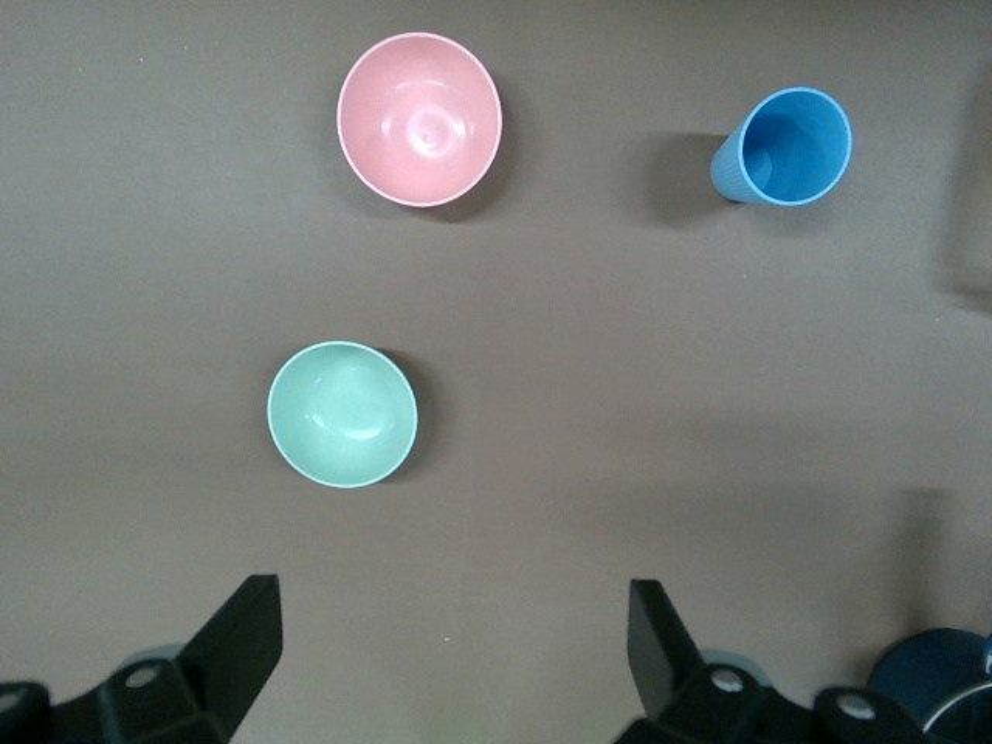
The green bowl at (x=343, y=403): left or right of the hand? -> Left.
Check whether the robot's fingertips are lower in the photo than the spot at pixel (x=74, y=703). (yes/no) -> No.
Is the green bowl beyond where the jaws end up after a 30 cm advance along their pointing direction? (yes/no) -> Yes.
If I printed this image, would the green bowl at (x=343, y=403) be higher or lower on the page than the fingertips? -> Higher.
